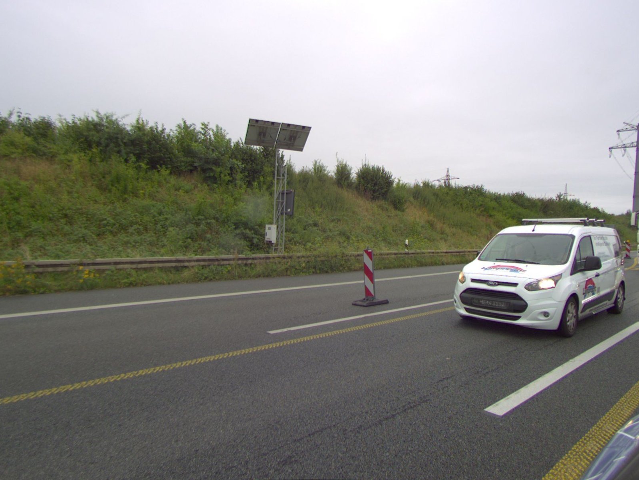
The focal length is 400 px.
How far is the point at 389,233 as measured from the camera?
2627 cm

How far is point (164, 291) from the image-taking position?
10100 mm

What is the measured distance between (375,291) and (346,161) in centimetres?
2345

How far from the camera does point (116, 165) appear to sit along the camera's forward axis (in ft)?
59.7

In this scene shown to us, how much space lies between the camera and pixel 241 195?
21.8 m

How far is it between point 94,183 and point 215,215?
5536mm

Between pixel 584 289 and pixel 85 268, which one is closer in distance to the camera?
pixel 584 289

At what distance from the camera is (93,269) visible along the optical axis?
441 inches

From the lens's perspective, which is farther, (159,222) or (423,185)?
(423,185)

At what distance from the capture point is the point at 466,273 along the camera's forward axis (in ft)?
22.7

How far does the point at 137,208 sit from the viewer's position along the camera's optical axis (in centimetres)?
1753

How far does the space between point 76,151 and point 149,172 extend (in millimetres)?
3374

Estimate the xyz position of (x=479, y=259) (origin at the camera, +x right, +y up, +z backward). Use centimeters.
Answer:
(295, -35, -737)

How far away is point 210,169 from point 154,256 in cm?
1108

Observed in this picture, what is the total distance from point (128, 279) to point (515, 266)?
32.1 feet

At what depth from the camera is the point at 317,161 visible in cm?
3185

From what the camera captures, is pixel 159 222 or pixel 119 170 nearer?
pixel 159 222

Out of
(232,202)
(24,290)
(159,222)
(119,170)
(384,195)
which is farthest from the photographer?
(384,195)

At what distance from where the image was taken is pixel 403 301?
901 cm

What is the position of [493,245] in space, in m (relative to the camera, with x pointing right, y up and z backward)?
(3.39, -0.09, -7.78)

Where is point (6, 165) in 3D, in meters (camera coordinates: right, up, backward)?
(-13.18, 3.03, -16.38)

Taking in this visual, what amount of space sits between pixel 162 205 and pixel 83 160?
4304 mm

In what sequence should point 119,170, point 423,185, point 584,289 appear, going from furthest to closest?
point 423,185 > point 119,170 > point 584,289
